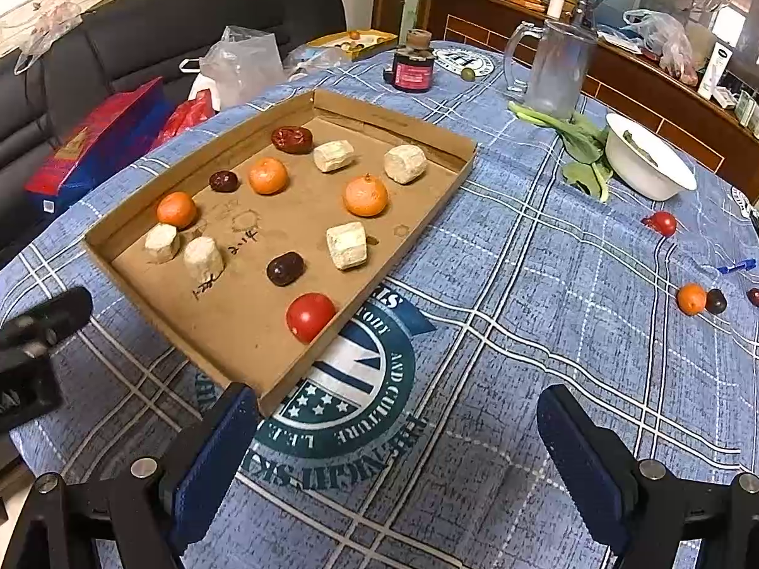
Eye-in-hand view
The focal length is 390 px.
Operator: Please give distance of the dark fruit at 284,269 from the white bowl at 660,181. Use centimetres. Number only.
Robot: 42.3
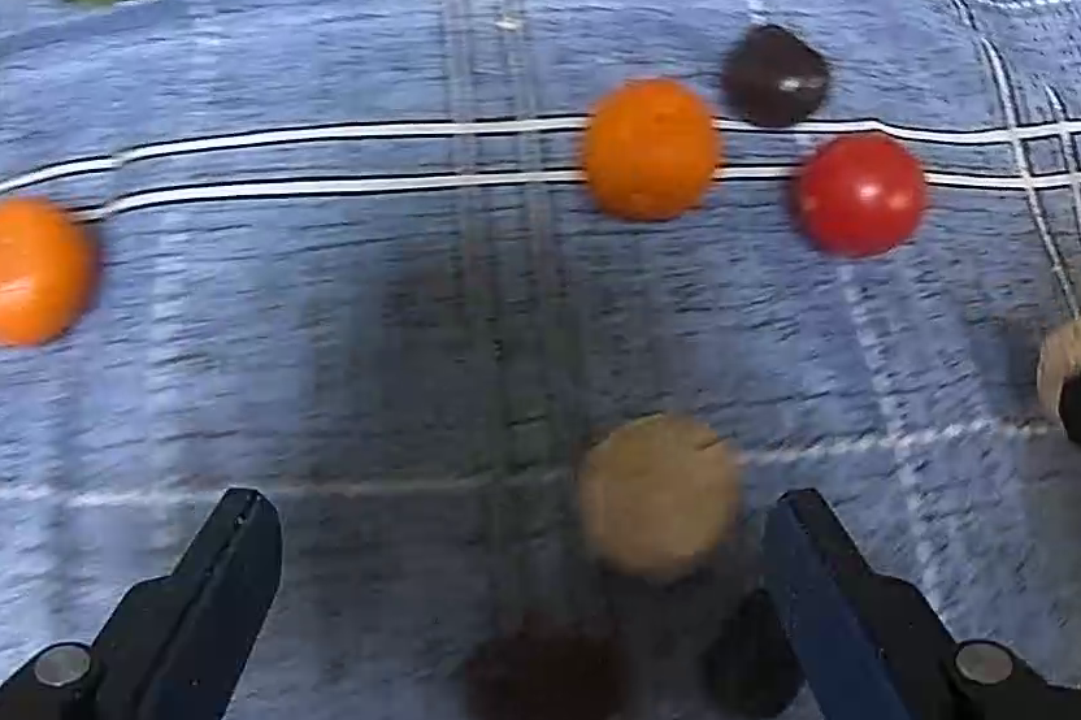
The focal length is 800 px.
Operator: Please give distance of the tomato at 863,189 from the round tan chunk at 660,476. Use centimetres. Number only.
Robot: 7.8
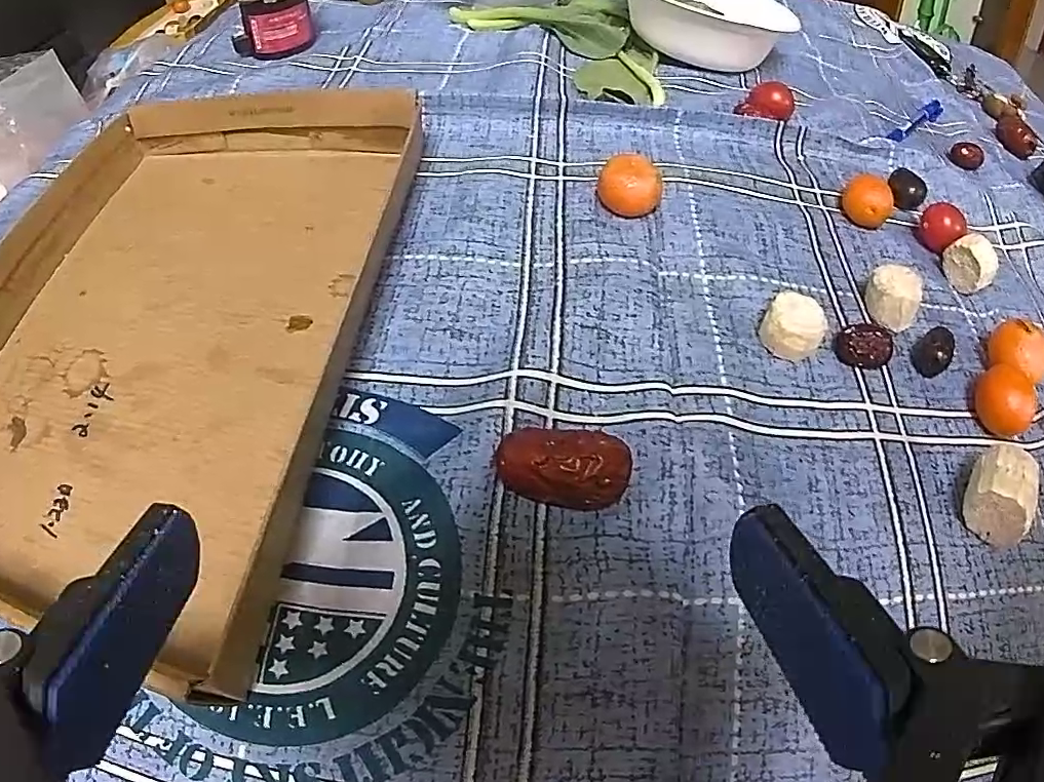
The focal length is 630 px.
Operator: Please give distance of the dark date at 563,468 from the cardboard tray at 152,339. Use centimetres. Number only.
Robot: 18.9
